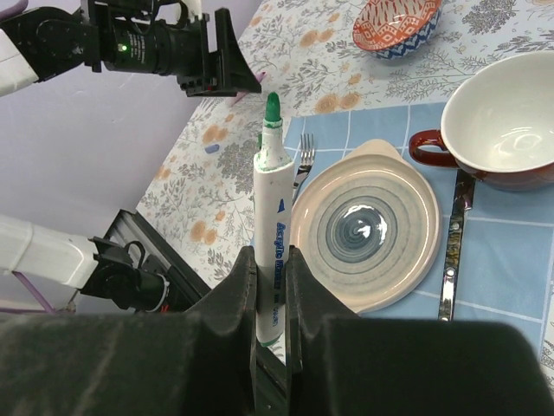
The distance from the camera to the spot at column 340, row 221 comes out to 0.412 m.
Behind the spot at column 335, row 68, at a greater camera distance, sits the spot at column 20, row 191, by 0.120 m.
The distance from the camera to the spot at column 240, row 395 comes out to 0.068 m.
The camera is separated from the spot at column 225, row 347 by 0.050 m.
